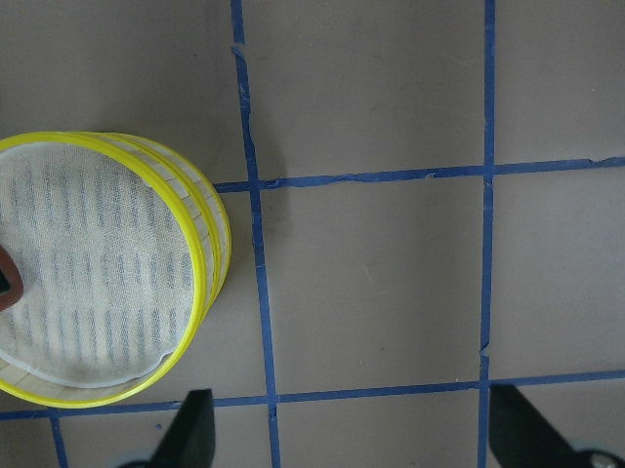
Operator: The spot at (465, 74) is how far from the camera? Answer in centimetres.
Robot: It's 43.5 centimetres away.
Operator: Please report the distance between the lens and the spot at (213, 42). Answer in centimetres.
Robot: The depth is 42.6 centimetres.
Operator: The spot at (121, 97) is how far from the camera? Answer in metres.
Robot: Looks like 0.435 metres.
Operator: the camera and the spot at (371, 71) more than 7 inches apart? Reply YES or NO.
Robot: YES
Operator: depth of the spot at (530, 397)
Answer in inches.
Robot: The camera is 20.0 inches from the spot at (530, 397).
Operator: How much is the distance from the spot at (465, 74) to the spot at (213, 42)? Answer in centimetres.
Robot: Around 24.1 centimetres.
